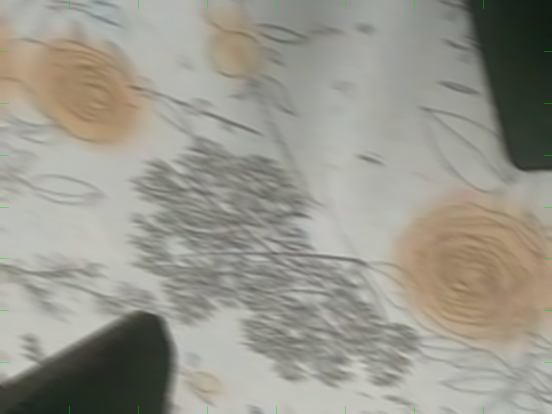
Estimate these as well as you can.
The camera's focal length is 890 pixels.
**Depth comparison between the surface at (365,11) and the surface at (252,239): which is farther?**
The surface at (252,239).

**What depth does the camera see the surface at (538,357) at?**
About 221 mm.

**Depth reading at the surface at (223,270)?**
About 241 mm.

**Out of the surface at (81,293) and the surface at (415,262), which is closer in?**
The surface at (415,262).

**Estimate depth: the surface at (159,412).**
About 149 mm.

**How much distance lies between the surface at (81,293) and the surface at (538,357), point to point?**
About 129 mm.

